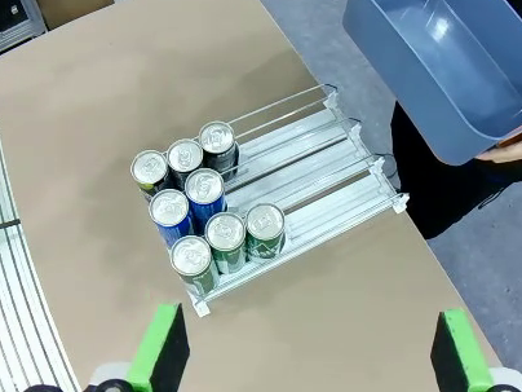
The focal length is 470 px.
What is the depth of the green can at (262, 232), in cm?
61.0
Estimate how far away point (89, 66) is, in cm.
83.1
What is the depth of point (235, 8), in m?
0.920
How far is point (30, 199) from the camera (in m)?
0.712
